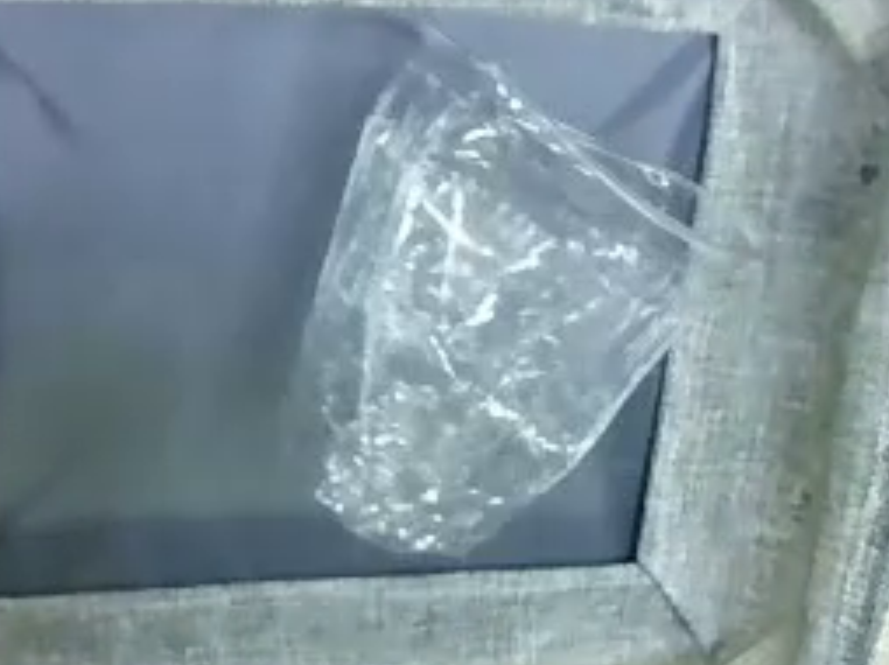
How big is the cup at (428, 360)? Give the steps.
Actual size ≈ 12.1 cm
Opposite edges: (330, 509), (580, 134)
Size in pixels = √((580 - 330)² + (509 - 134)²) = 451 px
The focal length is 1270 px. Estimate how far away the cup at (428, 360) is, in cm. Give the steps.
Distance from the camera = focal length × actual size / size in pixels = 1270 × 12.1 / 451 = 34.1 cm
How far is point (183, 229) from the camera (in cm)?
30.5
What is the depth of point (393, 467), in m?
0.34
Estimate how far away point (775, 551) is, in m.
0.35
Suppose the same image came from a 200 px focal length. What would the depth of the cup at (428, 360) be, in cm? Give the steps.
Distance from the camera = focal length × actual size / size in pixels = 200 × 12.1 / 451 = 5.4 cm
